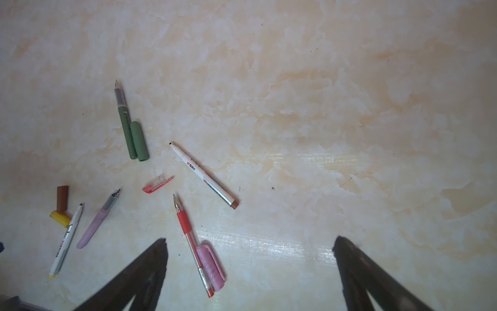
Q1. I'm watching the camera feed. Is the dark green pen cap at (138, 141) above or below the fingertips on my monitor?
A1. Above

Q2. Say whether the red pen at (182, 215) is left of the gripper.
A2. Yes

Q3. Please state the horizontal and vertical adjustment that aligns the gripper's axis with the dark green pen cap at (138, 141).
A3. Left 16.6 centimetres, down 2.3 centimetres

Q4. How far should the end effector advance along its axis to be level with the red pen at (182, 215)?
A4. 11.9 centimetres

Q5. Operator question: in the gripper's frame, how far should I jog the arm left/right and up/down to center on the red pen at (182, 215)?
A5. Left 9.5 centimetres, down 10.3 centimetres

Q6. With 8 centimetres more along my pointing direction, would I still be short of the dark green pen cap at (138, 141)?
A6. Yes

